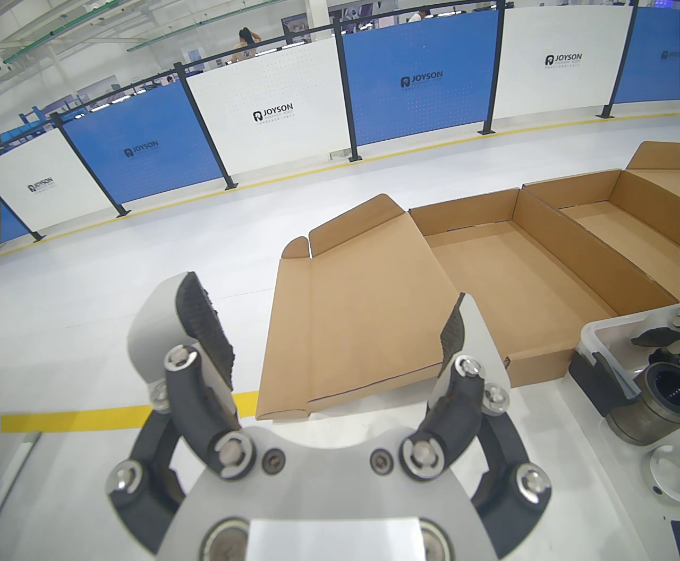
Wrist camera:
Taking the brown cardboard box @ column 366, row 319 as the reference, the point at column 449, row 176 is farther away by 1.6 m.
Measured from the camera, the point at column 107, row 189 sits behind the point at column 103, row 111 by 0.5 m.
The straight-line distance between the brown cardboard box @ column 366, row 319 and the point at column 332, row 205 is 1.8 m.
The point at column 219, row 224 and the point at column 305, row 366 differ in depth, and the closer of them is the point at column 305, row 366.
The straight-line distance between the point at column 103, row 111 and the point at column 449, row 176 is 3.2 m.
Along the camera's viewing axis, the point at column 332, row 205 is 2.0 m out.
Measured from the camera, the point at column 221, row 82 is 2.2 m away.
